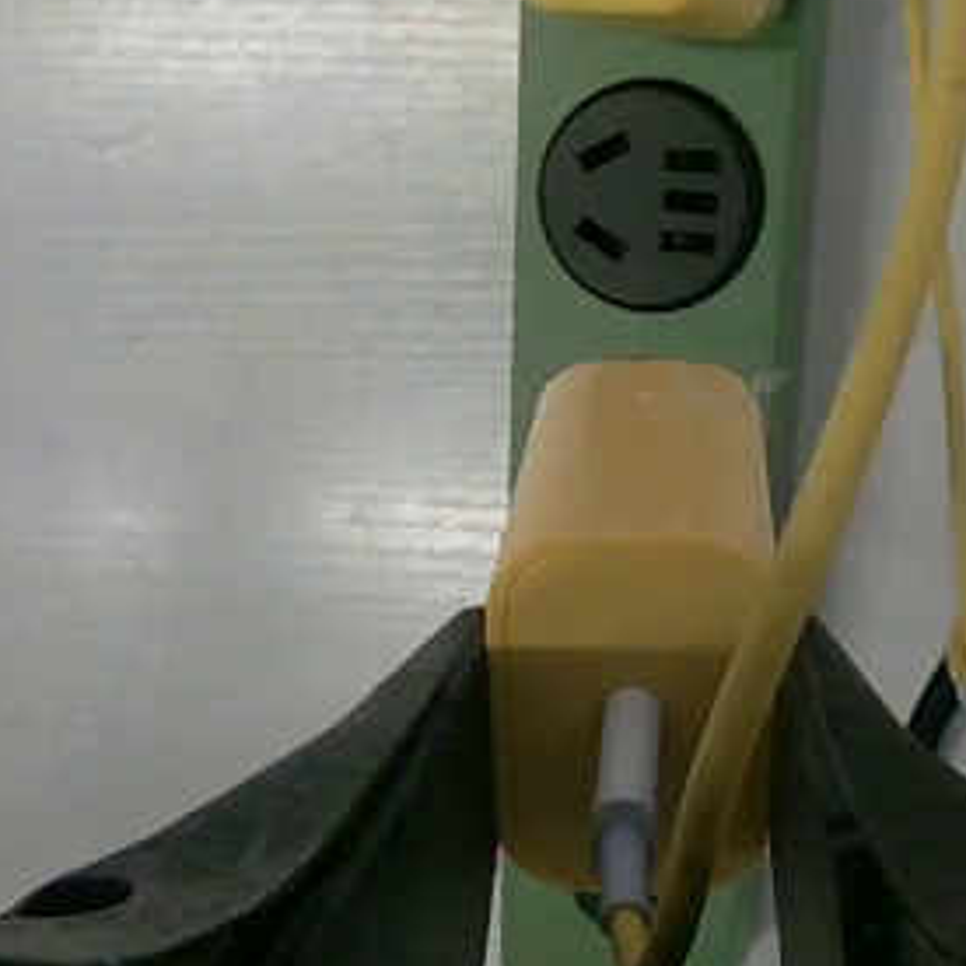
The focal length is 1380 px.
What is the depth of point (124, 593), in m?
0.29
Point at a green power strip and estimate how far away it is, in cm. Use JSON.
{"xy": [764, 75], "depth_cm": 20.9}
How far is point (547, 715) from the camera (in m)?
0.11
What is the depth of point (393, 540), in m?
0.28
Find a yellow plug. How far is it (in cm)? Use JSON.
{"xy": [638, 544], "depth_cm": 12.4}
